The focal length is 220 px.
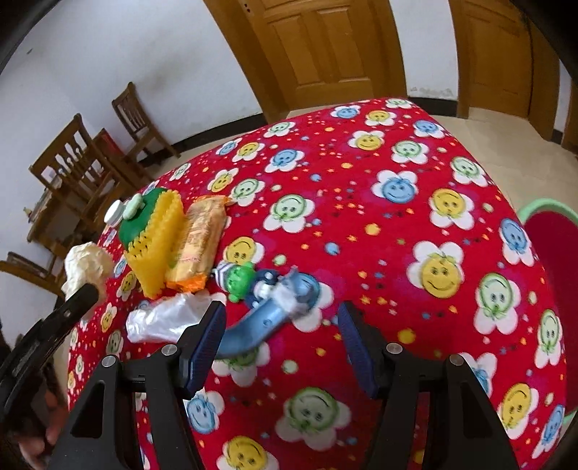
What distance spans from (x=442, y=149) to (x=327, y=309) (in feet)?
0.57

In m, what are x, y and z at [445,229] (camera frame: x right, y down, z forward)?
(0.106, -0.012, 0.118)

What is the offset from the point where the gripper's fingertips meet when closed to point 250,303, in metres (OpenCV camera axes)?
(-0.023, -0.001, 0.009)

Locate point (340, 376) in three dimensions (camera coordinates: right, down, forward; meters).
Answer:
(0.030, 0.067, 0.100)

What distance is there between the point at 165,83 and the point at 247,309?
1.90 metres

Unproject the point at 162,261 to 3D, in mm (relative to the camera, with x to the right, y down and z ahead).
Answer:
(-95, 11, 156)

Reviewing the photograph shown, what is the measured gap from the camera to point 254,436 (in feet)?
0.31

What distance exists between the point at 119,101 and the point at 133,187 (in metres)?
1.05

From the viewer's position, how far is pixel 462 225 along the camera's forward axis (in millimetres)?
113

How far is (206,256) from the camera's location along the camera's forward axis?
164 millimetres

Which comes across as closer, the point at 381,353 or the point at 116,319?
the point at 381,353

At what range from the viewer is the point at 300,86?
4.276ft

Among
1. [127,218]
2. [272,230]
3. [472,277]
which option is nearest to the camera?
[472,277]

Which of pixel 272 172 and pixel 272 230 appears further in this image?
pixel 272 172

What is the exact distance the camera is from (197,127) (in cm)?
158.3

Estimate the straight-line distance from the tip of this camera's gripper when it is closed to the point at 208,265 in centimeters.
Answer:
7.1

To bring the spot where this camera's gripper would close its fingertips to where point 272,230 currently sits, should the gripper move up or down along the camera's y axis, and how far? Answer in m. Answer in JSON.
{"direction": "up", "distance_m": 0.049}

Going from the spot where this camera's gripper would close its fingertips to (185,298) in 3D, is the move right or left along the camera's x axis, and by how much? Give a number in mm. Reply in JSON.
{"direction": "left", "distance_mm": 61}

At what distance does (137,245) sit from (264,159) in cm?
15.7

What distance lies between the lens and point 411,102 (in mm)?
211

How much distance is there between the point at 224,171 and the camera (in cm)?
24.2

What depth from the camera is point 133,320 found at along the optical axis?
0.13m

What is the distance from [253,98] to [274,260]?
155.3 centimetres

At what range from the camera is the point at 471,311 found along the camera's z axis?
8.8 cm

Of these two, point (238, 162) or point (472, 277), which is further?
point (238, 162)

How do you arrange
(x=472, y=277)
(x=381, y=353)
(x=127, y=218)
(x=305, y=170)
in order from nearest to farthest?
(x=381, y=353) < (x=472, y=277) < (x=305, y=170) < (x=127, y=218)

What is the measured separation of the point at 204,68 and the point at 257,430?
5.725ft
